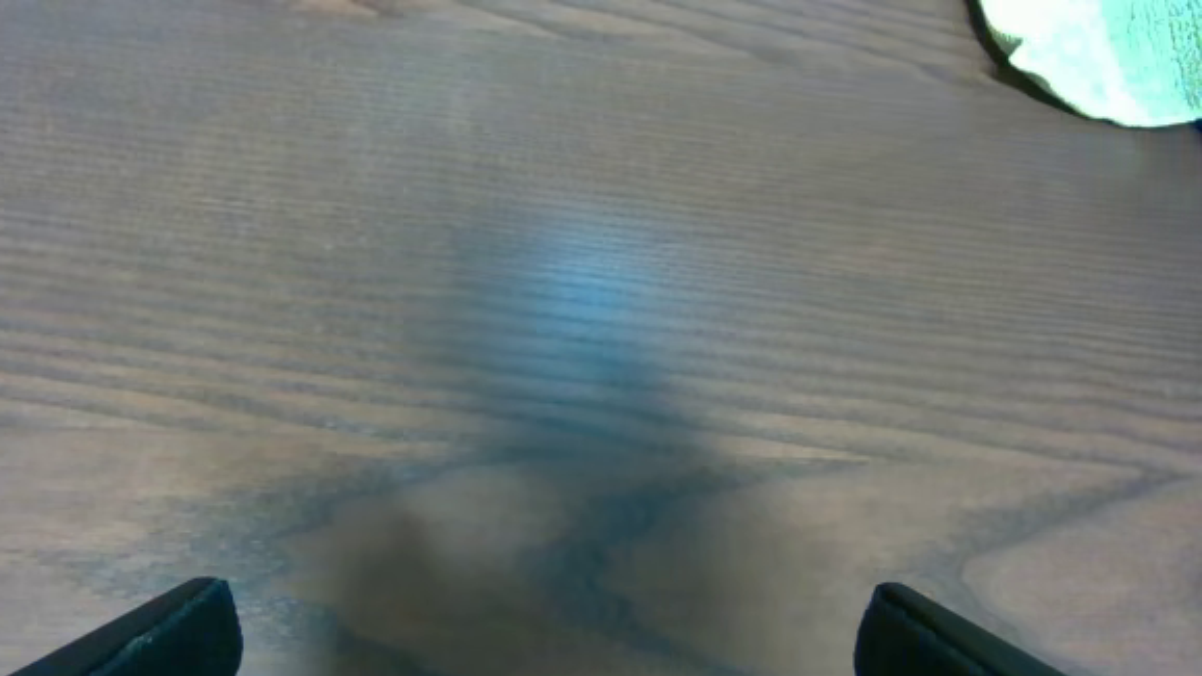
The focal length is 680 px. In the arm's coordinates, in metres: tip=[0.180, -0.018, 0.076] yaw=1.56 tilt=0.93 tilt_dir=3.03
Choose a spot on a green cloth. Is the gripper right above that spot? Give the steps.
Green cloth: pixel (1107, 53)
Where the gripper would land: (489, 660)
Gap right in the picture ≈ 0.279 m
Gap up in the picture ≈ 0.270 m
Picture right, in the arm's axes = (cos(yaw), sin(yaw)) = (cos(1.56), sin(1.56)) = (0.011, 1.000)
Picture up, in the arm's axes = (-sin(yaw), cos(yaw)) = (-1.000, 0.011)
Move = gap right × picture right + gap up × picture up = 0.279 × (0.011, 1.000) + 0.270 × (-1.000, 0.011) = (-0.267, 0.282) m
Target = tip + move = (0.180, -0.018) + (-0.267, 0.282) = (-0.087, 0.264) m
Distance to move = √((-0.267)² + 0.282²) = 0.388 m
Lined up (within 0.02 m)? 0.388 ≥ 0.02, so no
